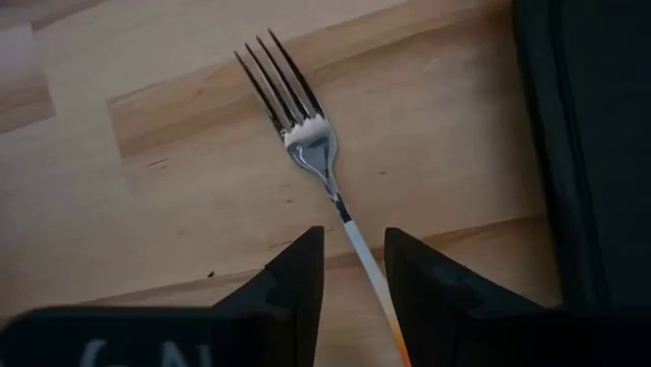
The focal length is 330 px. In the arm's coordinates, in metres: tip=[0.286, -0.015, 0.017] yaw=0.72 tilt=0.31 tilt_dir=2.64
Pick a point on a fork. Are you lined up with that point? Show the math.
Fork: pixel (310, 142)
Going straight down, the gripper lands at: (360, 228)
Offset right in the picture ≈ -0.019 m
Offset up in the picture ≈ 0.036 m
Picture right, in the arm's axes = (cos(yaw), sin(yaw)) = (cos(0.72), sin(0.72)) = (0.752, 0.659)
Picture up, in the arm's axes = (-sin(yaw), cos(yaw)) = (-0.659, 0.752)
Move = offset right × picture right + offset up × picture up = -0.019 × (0.752, 0.659) + 0.036 × (-0.659, 0.752) = (-0.038, 0.015) m
New position = tip + move = (0.286, -0.015) + (-0.038, 0.015) = (0.248, 0.000) m
Distance to move = √((-0.038)² + 0.015²) = 0.041 m
Lined up (within 0.02 m)? 0.041 ≥ 0.02, so no
